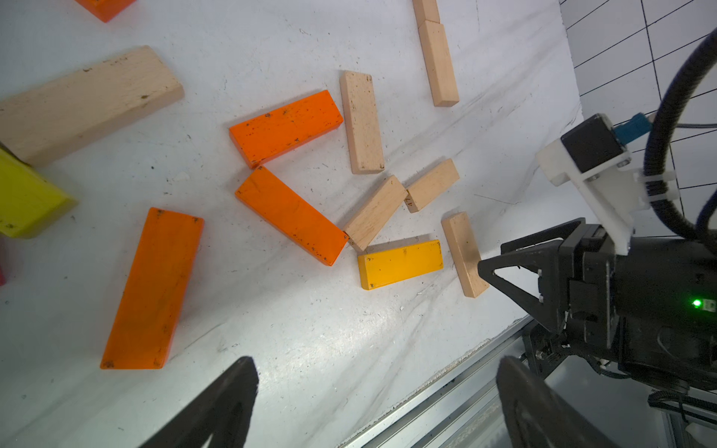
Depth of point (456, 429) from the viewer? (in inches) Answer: ~10.7 inches
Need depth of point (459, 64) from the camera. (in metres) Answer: ~0.329 metres
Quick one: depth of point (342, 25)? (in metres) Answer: ~0.249 metres
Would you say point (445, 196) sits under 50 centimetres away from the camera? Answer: yep
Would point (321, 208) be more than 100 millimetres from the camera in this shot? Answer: yep
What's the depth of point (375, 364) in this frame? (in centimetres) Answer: ~23.4 centimetres
